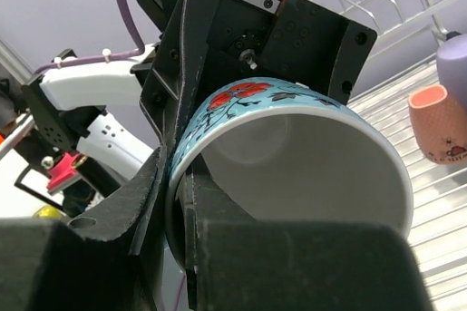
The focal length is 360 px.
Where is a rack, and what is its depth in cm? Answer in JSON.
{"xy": [442, 231], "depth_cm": 43.7}
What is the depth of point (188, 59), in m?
0.191
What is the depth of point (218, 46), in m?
0.242
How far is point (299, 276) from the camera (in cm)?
3.0
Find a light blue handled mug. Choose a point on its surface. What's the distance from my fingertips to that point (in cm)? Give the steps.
Where the fingertips would meet: at (177, 155), depth ≈ 14.9 cm
Light blue handled mug: at (288, 151), depth ≈ 19.1 cm
Ahead = object depth - fingertip depth = 19.1 - 14.9 = 4.2 cm
Right of the fingertips ≈ 5.8 cm
Down from the fingertips ≈ 0.3 cm
Total distance = sqrt(ahead^2 + right^2 + down^2) = sqrt(4.2^2 + 5.8^2 + 0.3^2) = 7.2 cm
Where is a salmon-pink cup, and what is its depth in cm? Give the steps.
Position in the image: (442, 122)
Edge pixels: (432, 85), (453, 163)
Apparent span = sqrt((453 - 432)^2 + (163 - 85)^2) = 81 px
Physical span ≈ 10.1 cm
Depth = focal length * physical span / apparent span = 360 * 10.1 / 81 = 44.9 cm
